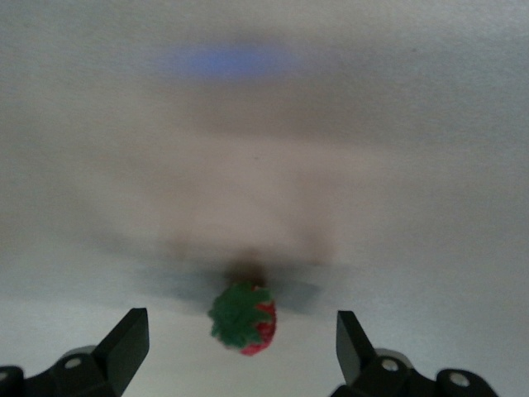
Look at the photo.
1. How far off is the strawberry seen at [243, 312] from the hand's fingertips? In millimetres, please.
21 mm
